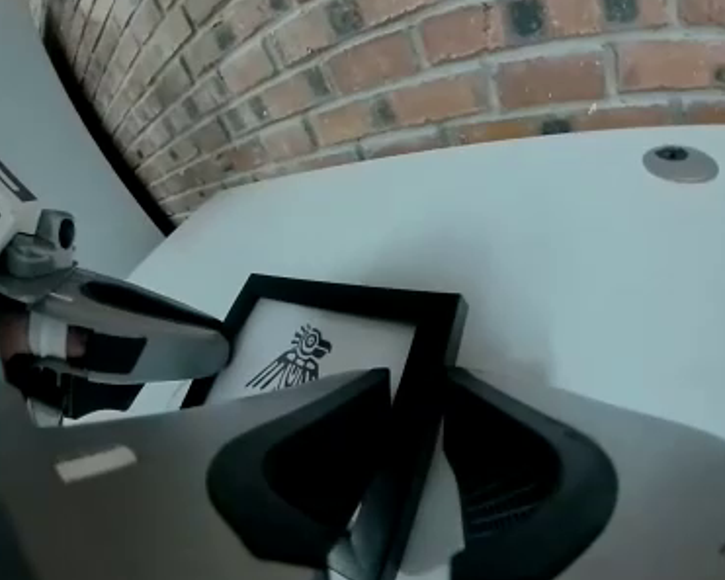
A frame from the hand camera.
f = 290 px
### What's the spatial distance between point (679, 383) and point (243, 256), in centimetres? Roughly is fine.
about 36 cm

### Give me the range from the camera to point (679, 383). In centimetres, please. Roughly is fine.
about 8 cm

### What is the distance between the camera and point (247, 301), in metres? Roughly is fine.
about 0.19 m

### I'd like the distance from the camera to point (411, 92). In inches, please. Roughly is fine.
about 11 in

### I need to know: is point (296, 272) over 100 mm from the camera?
yes

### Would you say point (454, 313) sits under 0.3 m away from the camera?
yes

